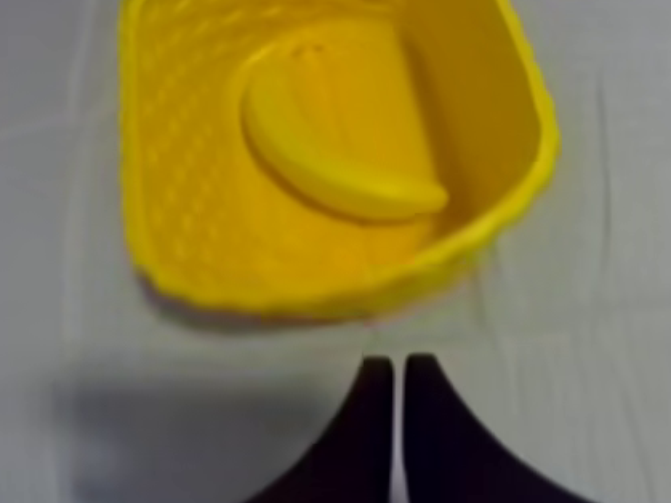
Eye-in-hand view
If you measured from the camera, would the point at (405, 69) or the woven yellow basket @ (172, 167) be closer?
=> woven yellow basket @ (172, 167)
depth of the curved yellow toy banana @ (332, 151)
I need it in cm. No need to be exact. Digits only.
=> 39
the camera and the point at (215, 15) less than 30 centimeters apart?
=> no
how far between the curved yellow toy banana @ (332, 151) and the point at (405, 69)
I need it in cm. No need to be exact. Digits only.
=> 8
